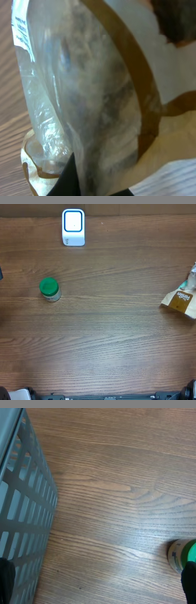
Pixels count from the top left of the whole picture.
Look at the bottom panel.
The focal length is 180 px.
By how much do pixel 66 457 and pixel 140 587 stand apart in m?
0.30

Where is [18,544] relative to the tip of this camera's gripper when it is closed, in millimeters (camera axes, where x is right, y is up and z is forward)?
(-77, -4, 79)

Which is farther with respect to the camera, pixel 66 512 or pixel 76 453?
pixel 76 453

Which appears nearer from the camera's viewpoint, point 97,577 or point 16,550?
point 16,550

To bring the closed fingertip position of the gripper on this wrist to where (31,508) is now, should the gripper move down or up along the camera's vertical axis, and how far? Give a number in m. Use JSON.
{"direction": "up", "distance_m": 0.031}

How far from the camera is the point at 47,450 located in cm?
39.2

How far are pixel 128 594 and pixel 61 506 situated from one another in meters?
0.22

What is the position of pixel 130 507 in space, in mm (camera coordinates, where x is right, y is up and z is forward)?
(67, -3, 362)

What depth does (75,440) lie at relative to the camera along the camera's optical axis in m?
0.40

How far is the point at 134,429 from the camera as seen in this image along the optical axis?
39.6 cm

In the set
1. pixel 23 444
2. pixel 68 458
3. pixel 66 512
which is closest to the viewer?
pixel 23 444

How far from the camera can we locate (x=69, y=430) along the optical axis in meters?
0.40

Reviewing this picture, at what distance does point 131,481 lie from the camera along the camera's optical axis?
37.2 centimetres

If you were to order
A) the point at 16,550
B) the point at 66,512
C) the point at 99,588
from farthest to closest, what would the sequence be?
the point at 66,512 → the point at 99,588 → the point at 16,550

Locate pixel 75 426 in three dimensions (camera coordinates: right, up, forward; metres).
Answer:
(-0.052, 0.181, 0.402)

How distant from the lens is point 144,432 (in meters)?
0.39

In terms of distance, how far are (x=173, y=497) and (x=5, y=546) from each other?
1.055 feet

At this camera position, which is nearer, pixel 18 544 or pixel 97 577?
pixel 18 544

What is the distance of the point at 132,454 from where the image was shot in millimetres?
384

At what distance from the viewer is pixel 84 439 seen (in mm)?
395

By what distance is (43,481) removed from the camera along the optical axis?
0.22 metres

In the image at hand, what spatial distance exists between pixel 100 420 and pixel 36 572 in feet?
1.12

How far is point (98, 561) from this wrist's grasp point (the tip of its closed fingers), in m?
0.26

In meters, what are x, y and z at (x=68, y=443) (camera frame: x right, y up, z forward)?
(-0.065, 0.140, 0.394)

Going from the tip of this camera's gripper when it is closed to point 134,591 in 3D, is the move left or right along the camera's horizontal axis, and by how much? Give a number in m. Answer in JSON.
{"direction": "right", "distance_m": 0.071}

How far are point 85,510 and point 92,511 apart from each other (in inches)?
0.53

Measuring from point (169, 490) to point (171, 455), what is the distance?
0.08m
